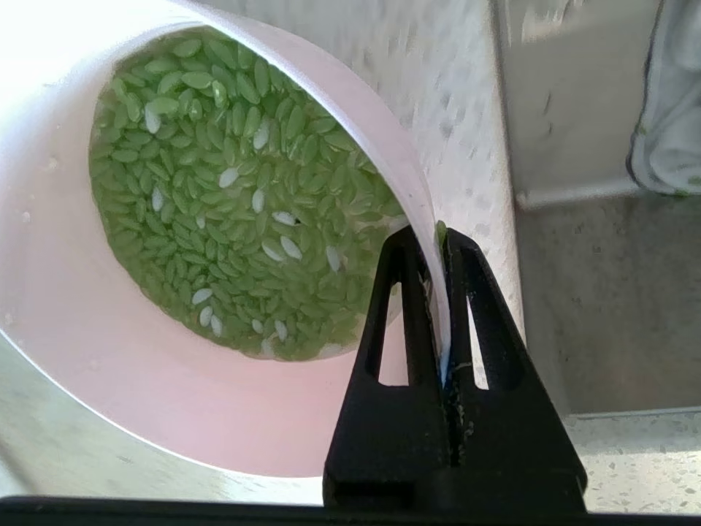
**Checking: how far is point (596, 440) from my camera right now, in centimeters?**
That's 19.0 cm.

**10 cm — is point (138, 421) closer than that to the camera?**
No.

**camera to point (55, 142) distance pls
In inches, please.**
Approximately 6.5 in.

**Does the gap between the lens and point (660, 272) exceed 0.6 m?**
No.

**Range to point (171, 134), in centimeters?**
Depth: 16.2 cm.

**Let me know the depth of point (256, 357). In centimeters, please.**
Approximately 19.2 cm.

